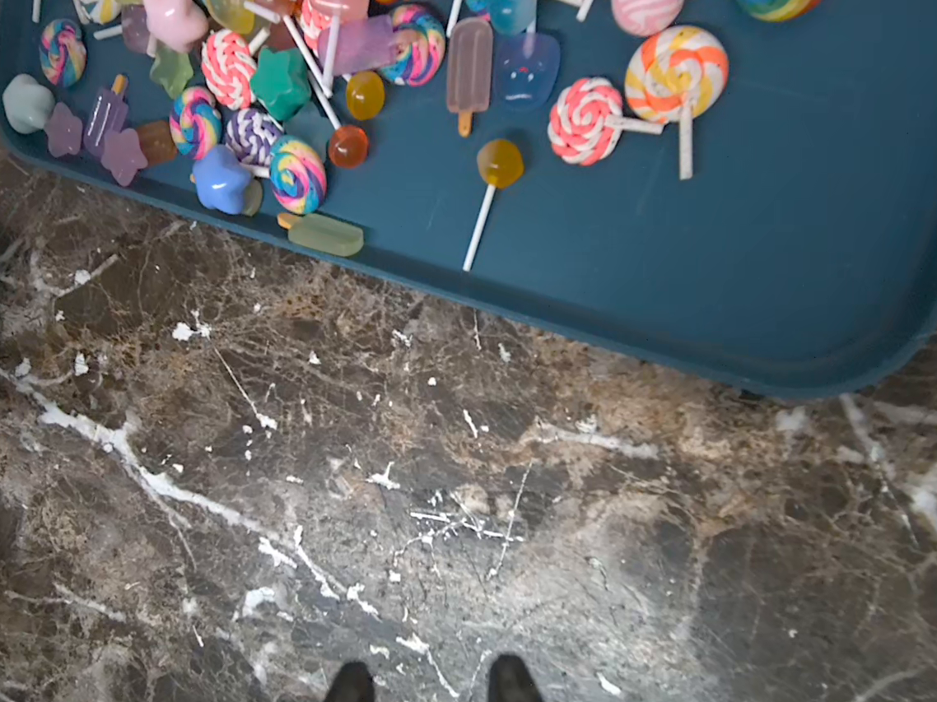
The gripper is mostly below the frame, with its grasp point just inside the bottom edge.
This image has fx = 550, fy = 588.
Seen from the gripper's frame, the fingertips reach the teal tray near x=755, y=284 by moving 99 mm right, 35 mm up and 102 mm forward.
